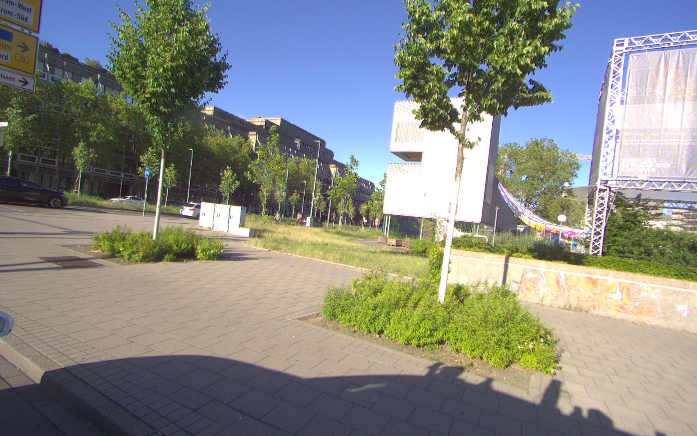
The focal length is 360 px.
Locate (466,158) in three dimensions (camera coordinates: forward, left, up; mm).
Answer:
(5223, -1692, 969)

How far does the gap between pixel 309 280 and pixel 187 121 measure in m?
5.18

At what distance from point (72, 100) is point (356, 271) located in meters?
59.8

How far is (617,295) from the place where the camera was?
24.0 feet

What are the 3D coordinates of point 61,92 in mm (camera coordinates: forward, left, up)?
(47380, 38152, 17188)

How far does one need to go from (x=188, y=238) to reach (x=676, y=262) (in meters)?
15.3

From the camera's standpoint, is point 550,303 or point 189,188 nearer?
point 550,303

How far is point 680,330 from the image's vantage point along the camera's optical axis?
266 inches

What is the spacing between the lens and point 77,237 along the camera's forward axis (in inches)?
413

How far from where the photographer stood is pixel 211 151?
72480mm

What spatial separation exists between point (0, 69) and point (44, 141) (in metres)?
49.3

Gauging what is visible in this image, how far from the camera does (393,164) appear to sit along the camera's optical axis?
35602 millimetres

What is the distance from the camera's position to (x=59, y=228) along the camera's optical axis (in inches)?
483

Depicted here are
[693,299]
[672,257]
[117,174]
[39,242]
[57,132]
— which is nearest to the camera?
[693,299]

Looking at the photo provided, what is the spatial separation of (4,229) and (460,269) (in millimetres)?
13059

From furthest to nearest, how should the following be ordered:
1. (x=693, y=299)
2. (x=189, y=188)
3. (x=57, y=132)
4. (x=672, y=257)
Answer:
(x=189, y=188) > (x=57, y=132) > (x=672, y=257) > (x=693, y=299)

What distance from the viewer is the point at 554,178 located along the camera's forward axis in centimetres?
6216

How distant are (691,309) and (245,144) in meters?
80.2

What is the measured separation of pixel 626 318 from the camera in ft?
23.6

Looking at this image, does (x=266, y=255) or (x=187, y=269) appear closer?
(x=187, y=269)

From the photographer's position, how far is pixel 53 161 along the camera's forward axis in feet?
185

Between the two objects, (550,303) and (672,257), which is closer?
(550,303)

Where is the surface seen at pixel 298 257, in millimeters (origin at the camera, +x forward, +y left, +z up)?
(11217, 1620, -878)
